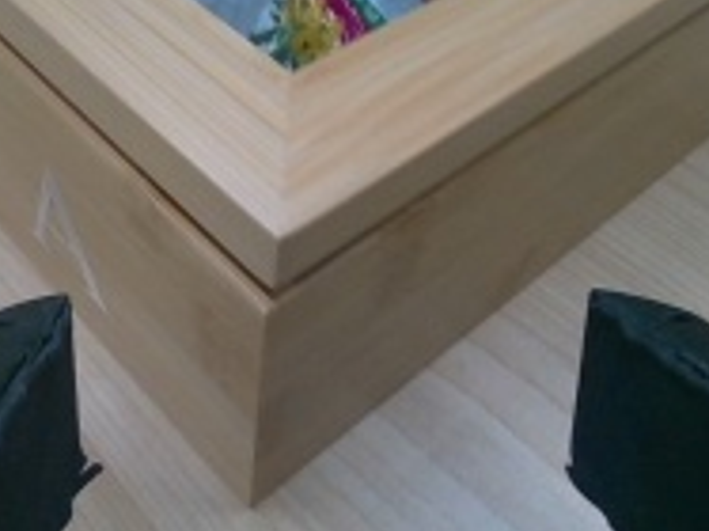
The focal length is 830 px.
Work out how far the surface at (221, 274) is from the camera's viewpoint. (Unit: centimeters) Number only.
12.2
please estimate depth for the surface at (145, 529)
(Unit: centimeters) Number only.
16.8
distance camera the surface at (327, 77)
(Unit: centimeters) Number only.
12.5
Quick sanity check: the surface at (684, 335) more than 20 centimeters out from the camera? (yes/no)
no
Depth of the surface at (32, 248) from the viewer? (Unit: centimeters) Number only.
19.7
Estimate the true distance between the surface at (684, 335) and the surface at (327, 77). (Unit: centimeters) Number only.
6.3
